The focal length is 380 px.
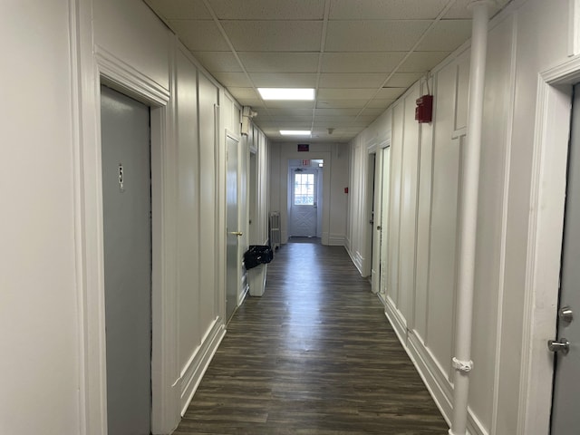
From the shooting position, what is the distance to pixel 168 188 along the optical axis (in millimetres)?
2291

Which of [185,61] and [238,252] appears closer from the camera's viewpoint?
[185,61]

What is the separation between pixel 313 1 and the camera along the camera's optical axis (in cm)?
192

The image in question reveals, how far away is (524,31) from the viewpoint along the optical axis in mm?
1768

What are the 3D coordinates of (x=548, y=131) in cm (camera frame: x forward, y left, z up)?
(159, -109, 36)

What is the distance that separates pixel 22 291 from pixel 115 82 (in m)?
0.96

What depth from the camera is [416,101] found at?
126 inches

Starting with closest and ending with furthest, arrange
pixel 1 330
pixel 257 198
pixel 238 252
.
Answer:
pixel 1 330 → pixel 238 252 → pixel 257 198

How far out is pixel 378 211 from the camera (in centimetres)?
554

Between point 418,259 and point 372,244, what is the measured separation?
2.97 meters

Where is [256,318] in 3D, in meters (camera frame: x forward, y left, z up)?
(4.43, 0.39, -1.18)

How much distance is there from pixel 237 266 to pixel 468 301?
10.5 feet

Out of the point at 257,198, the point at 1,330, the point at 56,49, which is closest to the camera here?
the point at 1,330

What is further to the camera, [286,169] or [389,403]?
[286,169]

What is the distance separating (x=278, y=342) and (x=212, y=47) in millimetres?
2714

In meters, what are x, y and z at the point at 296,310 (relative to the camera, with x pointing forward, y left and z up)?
(4.69, -0.08, -1.15)

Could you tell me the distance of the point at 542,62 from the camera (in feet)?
5.29

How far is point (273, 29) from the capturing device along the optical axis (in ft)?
7.48

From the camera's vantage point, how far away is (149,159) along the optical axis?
2.20 metres

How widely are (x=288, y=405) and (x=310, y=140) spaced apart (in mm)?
7103

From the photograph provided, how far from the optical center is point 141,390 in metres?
2.17

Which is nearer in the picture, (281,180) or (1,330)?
(1,330)

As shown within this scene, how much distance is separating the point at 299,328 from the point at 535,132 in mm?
3088
